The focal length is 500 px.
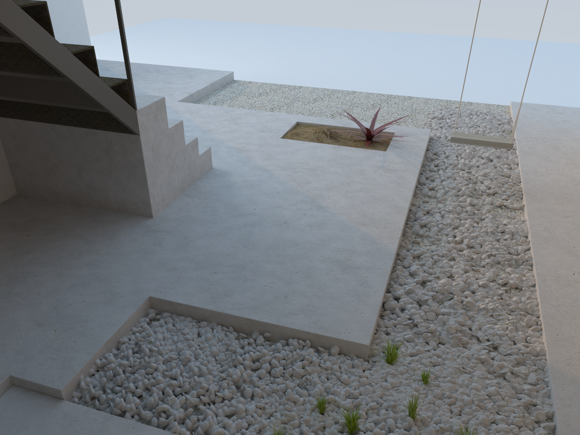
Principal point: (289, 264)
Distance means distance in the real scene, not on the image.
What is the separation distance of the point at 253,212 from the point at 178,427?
1819 millimetres

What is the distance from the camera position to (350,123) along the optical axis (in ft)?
17.0

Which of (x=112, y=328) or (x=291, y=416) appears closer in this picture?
(x=291, y=416)

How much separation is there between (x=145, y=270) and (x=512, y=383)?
6.64 feet

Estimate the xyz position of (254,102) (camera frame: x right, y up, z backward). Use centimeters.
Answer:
(-45, 202, -620)

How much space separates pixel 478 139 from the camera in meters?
3.86

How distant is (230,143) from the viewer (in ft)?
15.3

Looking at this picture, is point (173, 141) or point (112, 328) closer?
point (112, 328)

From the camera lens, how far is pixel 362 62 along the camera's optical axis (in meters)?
11.3

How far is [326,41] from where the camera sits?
13354mm

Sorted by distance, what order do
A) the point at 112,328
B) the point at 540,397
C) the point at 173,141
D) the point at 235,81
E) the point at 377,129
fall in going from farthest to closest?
the point at 235,81
the point at 377,129
the point at 173,141
the point at 112,328
the point at 540,397

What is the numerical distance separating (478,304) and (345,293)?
29.2 inches

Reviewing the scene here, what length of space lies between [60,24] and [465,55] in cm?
914

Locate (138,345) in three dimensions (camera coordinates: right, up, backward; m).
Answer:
(-0.76, -0.41, -2.50)

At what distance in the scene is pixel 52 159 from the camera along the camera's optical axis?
3.43m

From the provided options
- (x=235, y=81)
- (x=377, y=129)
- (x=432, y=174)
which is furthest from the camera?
(x=235, y=81)

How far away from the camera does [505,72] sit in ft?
34.7

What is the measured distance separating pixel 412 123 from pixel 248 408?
4356 millimetres

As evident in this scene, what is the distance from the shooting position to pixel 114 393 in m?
2.23

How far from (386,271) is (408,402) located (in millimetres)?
930

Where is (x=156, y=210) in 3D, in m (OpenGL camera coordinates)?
(-0.92, 0.37, -3.45)

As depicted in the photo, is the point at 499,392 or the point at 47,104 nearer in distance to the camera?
the point at 499,392

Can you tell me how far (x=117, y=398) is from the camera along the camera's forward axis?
2.15m
